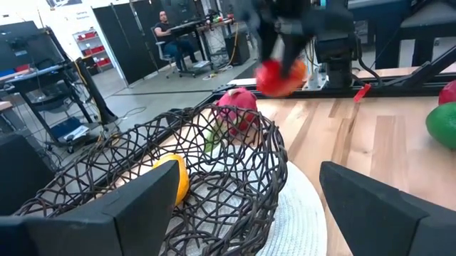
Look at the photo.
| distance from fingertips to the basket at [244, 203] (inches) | 9.7 |
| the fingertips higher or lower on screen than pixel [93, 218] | higher |
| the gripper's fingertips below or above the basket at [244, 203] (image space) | above |
